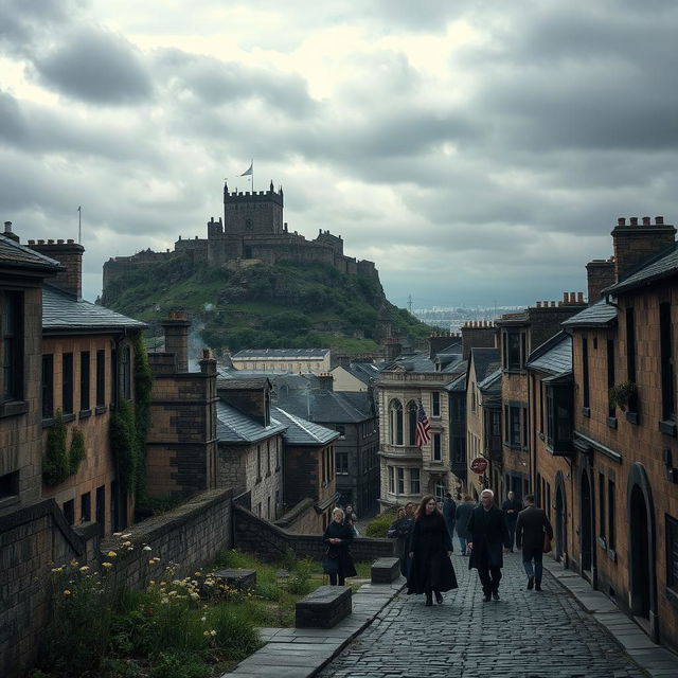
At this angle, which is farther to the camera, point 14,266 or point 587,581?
point 587,581

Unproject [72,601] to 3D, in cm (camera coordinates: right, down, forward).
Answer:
(-319, 314, 1121)

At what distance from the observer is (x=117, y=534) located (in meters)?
15.8

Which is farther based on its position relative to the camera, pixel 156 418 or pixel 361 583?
pixel 156 418

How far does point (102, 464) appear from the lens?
24.2m

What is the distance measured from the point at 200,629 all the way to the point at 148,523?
8264 millimetres

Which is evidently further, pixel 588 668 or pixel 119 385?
pixel 119 385

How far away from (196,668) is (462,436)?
4601cm

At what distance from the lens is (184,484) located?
2830 cm

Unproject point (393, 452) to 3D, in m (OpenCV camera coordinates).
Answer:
(3.62, 7.56, 62.12)

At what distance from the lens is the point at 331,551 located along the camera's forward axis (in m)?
17.5

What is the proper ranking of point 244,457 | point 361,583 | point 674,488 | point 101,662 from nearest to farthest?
point 101,662 → point 674,488 → point 361,583 → point 244,457

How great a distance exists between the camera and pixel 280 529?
2797 centimetres

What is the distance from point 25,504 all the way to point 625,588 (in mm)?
9943

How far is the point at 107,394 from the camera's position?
2469 centimetres

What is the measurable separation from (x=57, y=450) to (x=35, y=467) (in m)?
7.11

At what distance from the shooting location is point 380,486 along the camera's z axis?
67.0 metres

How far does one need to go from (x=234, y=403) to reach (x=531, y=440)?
1152 centimetres

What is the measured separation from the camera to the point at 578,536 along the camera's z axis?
71.9 feet

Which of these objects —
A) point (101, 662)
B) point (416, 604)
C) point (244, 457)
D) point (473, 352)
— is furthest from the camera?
point (473, 352)

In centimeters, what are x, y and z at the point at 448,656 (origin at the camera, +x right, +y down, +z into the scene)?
(135, 392, 1155)

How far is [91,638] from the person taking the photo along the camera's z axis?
10.9 meters

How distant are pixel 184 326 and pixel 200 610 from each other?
18.6 m
